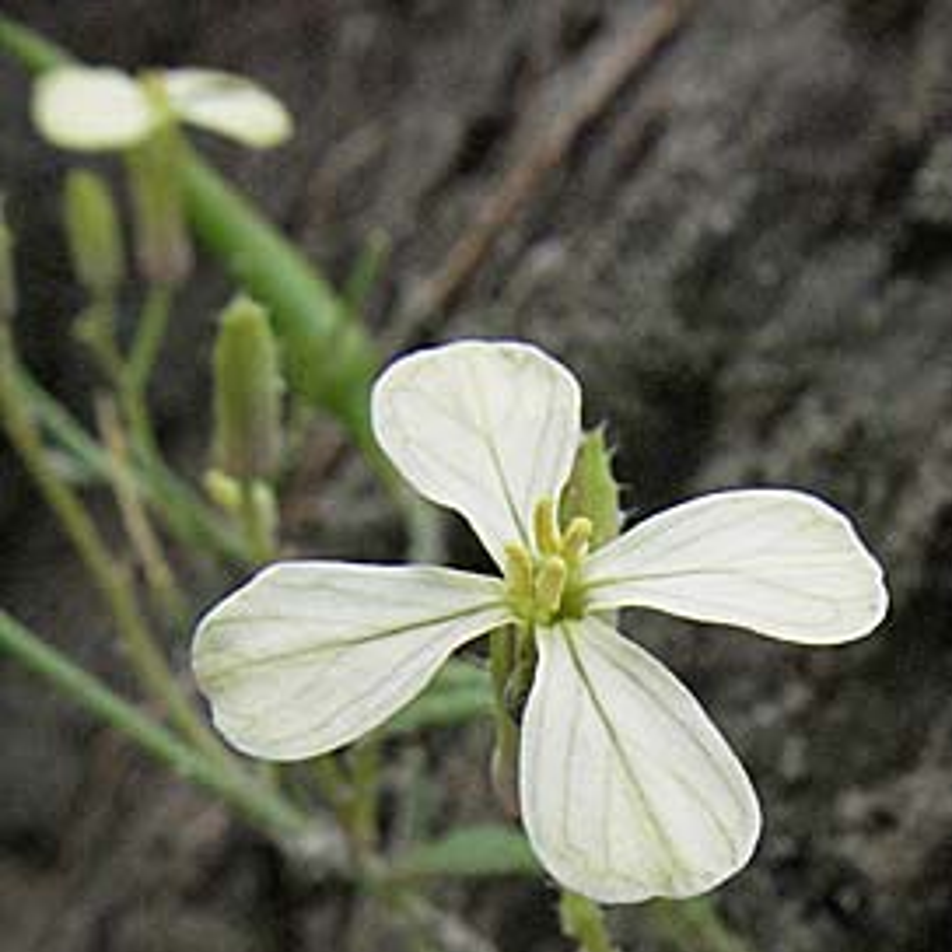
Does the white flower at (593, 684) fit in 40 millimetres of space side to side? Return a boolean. True
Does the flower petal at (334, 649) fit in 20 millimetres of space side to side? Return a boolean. True
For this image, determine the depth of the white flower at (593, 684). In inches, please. Around 5 inches.
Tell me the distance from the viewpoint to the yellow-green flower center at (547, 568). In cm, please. Around 12 centimetres.
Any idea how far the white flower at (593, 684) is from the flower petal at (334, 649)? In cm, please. Around 1 centimetre.
